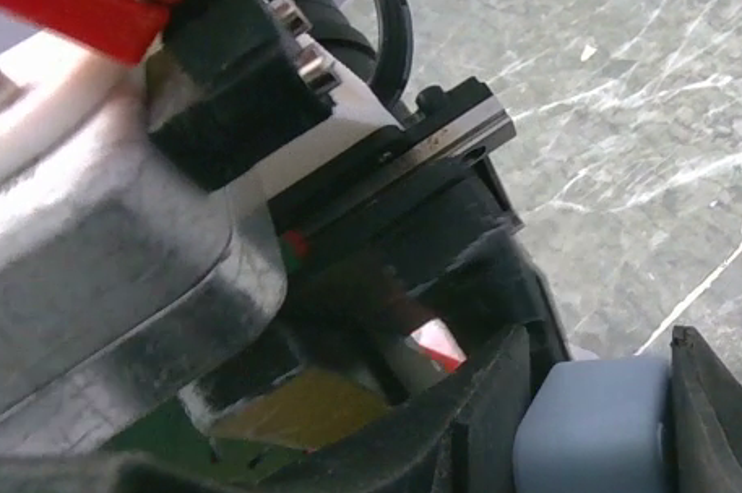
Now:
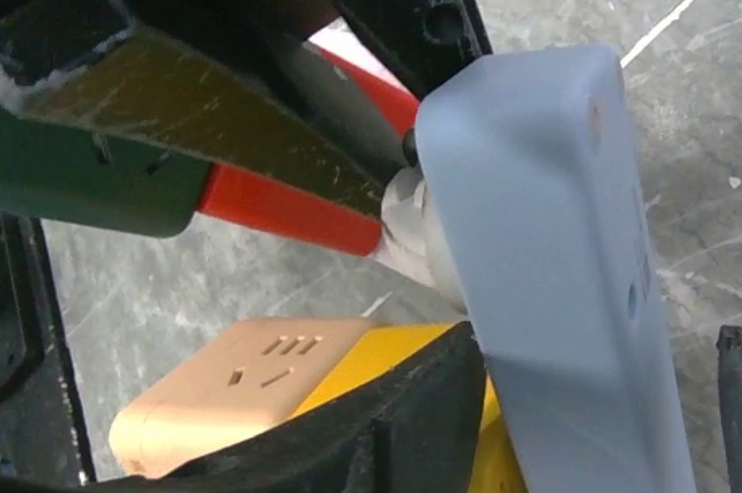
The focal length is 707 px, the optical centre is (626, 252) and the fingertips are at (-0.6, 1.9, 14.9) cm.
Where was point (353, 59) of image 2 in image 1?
[444, 350]
